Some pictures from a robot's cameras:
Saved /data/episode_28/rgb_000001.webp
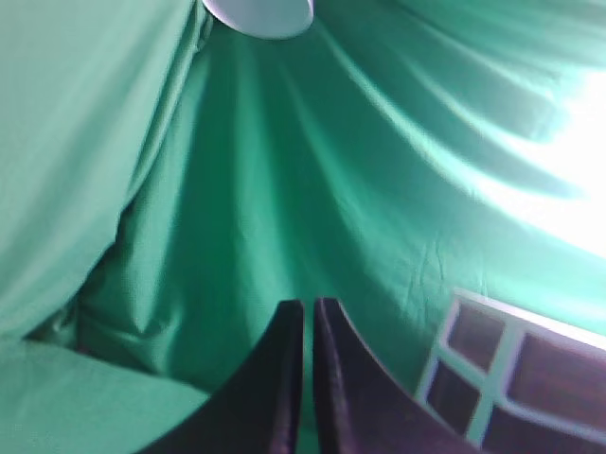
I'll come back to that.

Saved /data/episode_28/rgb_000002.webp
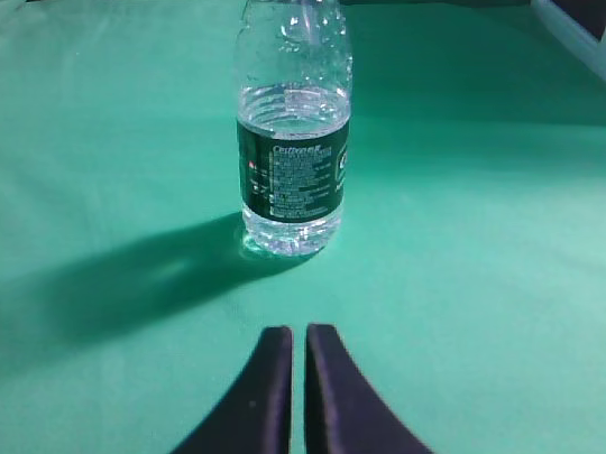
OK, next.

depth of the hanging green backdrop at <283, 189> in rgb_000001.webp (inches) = 31.0
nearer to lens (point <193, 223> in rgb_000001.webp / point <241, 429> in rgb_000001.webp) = point <241, 429> in rgb_000001.webp
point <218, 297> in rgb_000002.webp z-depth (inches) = 12.0
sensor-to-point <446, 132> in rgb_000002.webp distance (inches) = 17.2
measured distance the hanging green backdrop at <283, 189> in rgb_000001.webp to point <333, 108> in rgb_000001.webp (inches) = 6.2
